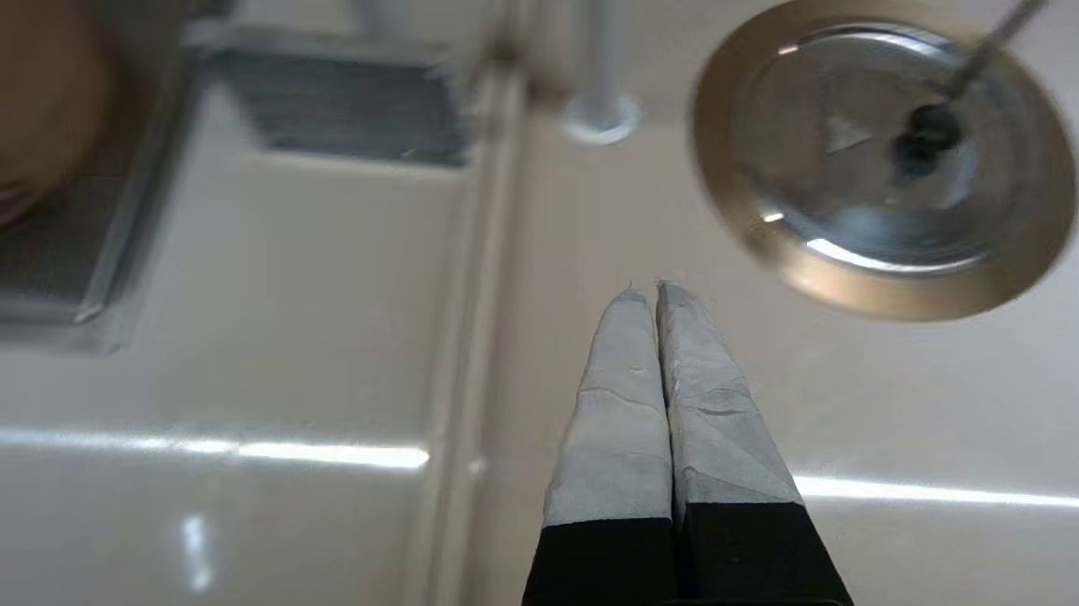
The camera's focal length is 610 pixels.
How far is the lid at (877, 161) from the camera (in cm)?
50.6
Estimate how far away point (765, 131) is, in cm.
48.3
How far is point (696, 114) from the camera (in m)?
0.49
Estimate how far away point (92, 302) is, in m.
0.40
